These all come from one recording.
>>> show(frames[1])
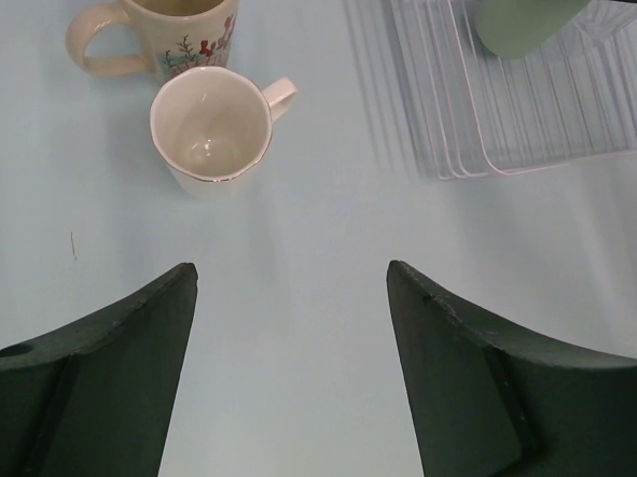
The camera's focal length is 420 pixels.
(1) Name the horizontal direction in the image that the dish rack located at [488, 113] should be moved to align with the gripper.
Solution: left
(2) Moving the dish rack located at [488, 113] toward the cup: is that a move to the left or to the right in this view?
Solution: left
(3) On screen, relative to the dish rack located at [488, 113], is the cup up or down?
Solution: up
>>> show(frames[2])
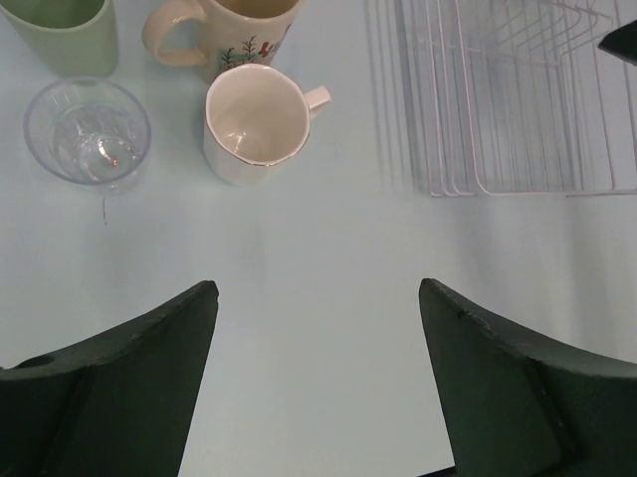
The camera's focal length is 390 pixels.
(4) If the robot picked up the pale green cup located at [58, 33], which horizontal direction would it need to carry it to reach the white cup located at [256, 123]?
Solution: right
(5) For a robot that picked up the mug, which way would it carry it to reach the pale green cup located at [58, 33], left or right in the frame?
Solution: left
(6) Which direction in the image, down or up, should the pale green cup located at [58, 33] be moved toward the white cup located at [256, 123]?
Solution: down
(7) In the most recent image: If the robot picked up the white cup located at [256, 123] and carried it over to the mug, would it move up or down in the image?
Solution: up
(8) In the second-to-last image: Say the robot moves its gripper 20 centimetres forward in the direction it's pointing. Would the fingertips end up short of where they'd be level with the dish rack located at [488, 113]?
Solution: yes
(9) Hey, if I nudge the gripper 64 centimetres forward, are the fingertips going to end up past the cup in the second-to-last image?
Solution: yes
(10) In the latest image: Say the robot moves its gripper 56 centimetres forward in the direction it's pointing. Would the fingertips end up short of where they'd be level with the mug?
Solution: no
